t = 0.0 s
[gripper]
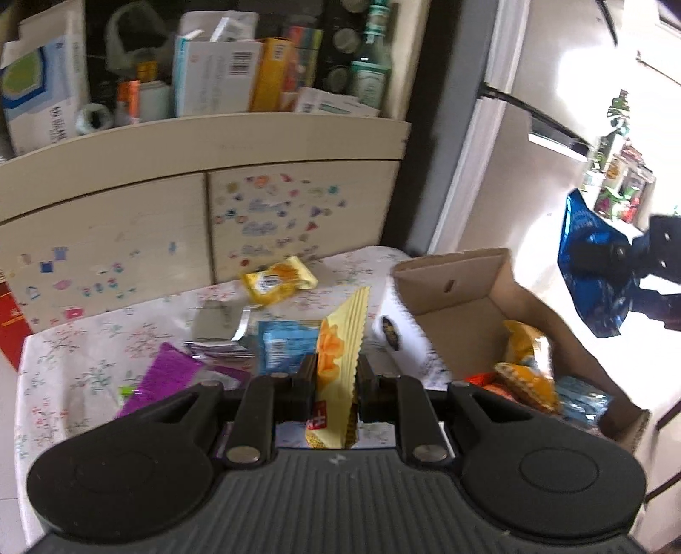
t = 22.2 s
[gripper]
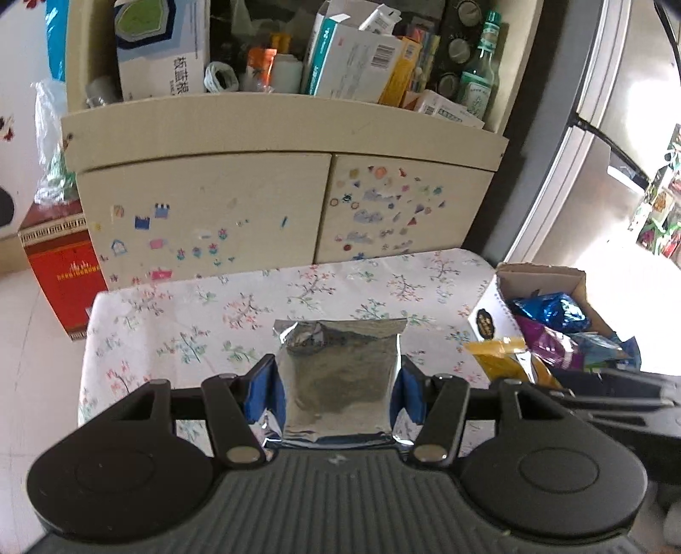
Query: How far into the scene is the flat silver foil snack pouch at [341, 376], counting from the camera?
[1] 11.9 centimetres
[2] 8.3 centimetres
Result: 1
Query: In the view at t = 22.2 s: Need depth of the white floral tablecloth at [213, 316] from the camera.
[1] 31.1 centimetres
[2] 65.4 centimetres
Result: 1
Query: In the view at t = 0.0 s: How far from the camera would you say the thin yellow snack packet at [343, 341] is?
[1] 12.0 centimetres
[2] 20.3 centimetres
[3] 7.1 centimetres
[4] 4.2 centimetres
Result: 1
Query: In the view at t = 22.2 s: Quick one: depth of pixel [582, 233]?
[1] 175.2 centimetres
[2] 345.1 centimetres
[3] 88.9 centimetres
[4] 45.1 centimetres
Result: 4
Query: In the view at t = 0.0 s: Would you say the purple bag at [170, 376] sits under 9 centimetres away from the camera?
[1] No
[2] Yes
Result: 1
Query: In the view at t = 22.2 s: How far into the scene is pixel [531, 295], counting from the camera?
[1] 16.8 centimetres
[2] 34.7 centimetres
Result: 2
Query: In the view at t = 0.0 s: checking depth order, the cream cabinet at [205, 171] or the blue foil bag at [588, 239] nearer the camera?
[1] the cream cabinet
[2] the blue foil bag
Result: 2
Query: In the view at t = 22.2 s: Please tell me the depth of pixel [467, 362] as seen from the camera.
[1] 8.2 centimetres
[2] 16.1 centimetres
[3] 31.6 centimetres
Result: 3
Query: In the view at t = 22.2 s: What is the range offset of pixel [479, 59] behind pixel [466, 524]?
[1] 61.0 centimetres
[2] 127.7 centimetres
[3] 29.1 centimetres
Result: 3
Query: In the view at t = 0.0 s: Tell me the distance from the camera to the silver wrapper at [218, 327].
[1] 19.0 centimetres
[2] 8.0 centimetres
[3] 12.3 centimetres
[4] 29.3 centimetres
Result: 4
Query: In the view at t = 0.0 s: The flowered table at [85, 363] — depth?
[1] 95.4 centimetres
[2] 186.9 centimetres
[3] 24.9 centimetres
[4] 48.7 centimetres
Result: 3
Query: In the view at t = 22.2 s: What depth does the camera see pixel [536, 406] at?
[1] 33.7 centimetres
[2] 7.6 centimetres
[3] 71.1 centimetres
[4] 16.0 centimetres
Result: 2
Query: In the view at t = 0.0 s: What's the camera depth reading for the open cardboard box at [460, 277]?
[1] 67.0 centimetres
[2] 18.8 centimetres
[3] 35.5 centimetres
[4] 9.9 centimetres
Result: 3
